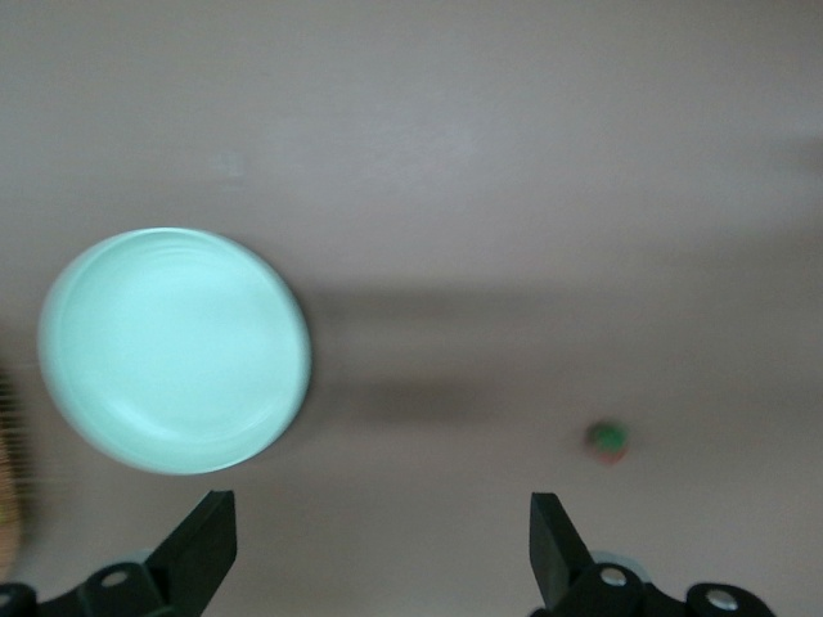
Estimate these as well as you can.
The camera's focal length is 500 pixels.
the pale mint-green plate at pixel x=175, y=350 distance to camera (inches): 16.0
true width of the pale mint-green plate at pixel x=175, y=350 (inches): 9.1
